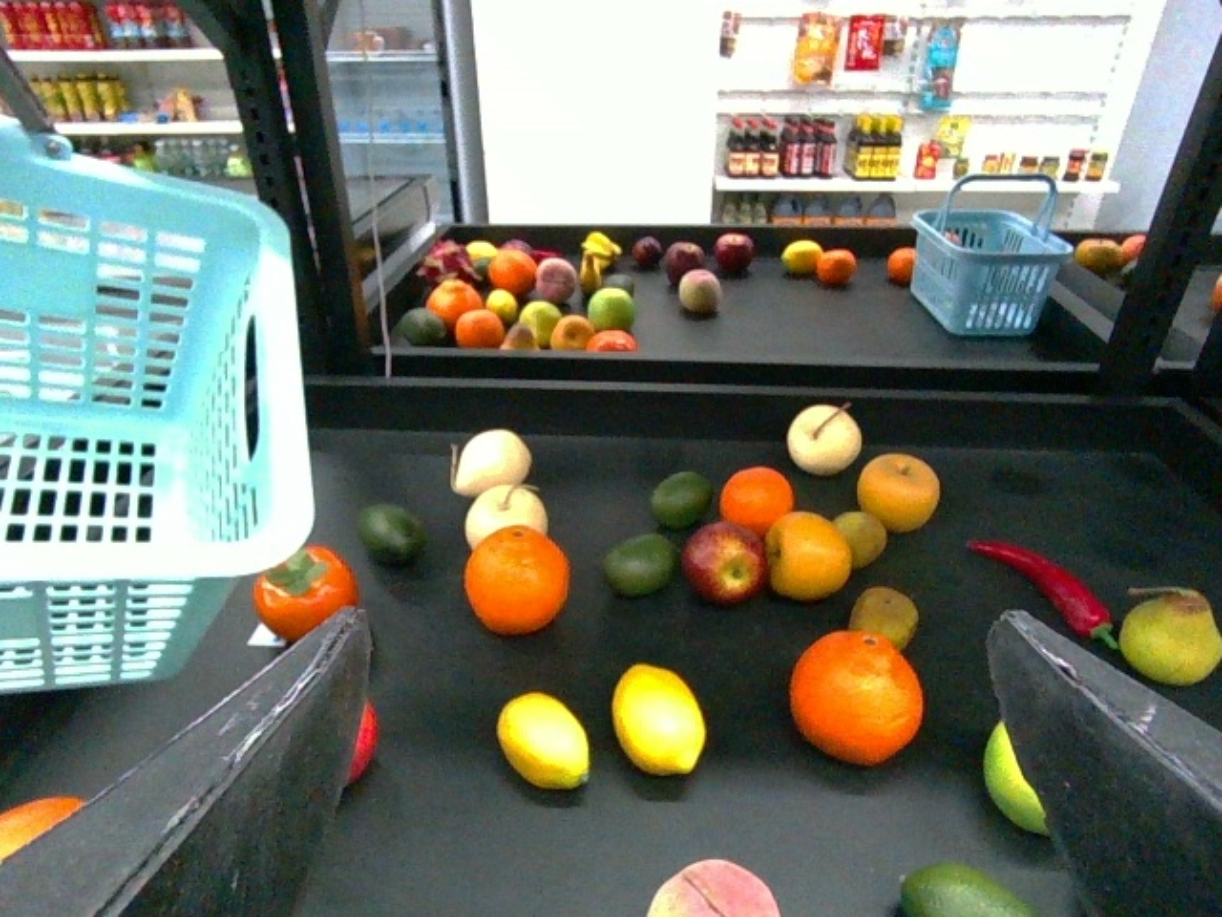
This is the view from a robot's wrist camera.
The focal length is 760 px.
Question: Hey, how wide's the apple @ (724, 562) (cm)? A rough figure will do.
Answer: 8 cm.

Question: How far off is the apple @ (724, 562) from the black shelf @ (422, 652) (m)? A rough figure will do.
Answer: 0.30 m.

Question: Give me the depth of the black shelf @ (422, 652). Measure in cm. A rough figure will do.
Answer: 71 cm.

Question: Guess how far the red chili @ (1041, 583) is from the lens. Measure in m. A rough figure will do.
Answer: 0.77 m.

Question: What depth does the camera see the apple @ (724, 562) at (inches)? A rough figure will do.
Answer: 29 in.

